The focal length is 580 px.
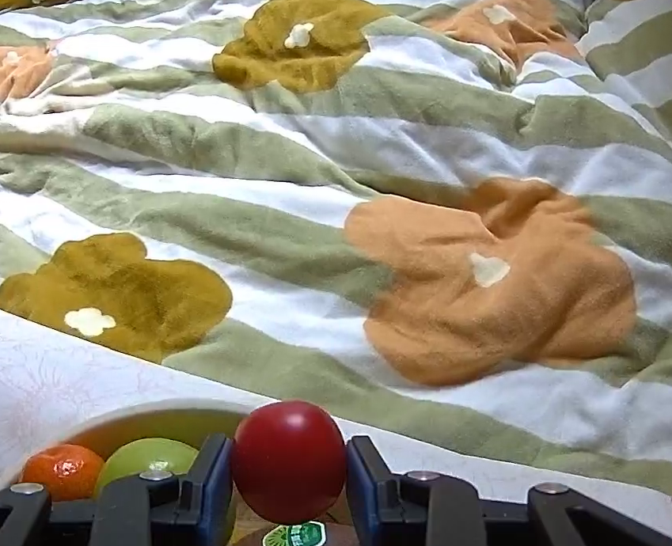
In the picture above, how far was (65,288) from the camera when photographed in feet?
1.955

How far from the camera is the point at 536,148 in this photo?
616 mm

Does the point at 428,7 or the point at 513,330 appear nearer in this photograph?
the point at 513,330

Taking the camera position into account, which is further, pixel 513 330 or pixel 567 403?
pixel 513 330

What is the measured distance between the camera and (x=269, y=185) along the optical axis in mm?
631

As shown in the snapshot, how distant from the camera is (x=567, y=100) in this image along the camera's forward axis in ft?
2.063

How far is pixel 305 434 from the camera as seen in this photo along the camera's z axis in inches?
5.17

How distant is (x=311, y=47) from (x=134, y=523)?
78.8cm

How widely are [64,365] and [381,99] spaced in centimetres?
49.3

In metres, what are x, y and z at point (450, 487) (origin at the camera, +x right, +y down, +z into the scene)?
(0.020, 0.036, 0.096)

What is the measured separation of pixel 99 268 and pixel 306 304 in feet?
0.794

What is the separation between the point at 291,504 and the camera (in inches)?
5.06

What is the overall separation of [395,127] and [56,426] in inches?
19.83

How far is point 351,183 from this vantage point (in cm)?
64.4

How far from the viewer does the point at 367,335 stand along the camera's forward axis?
1.629ft

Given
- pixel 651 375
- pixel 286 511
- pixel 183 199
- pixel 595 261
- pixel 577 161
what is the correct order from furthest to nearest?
pixel 183 199, pixel 577 161, pixel 595 261, pixel 651 375, pixel 286 511

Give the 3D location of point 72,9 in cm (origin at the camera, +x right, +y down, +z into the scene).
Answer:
(-57.3, -60.3, 113.4)
